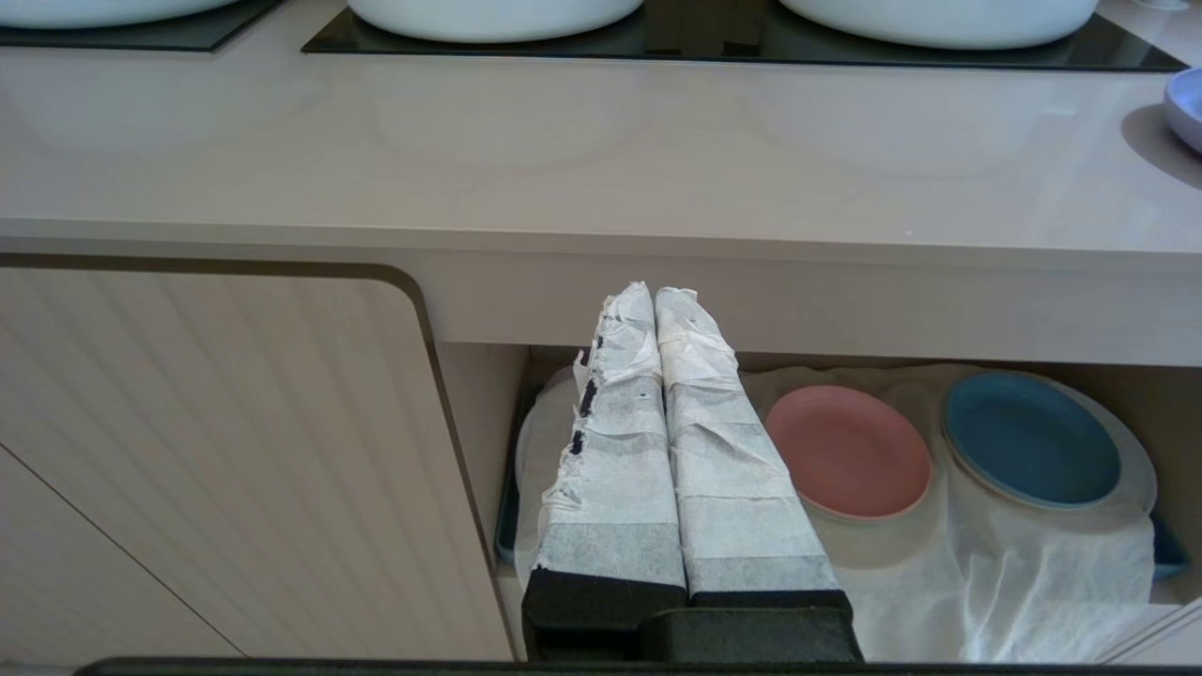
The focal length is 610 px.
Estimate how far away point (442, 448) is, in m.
0.50
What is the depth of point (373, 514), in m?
0.58
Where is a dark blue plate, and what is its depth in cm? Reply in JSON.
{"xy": [1029, 439], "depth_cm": 74.4}
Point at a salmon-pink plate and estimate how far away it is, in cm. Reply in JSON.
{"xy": [848, 451], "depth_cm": 74.8}
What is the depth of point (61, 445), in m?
0.53
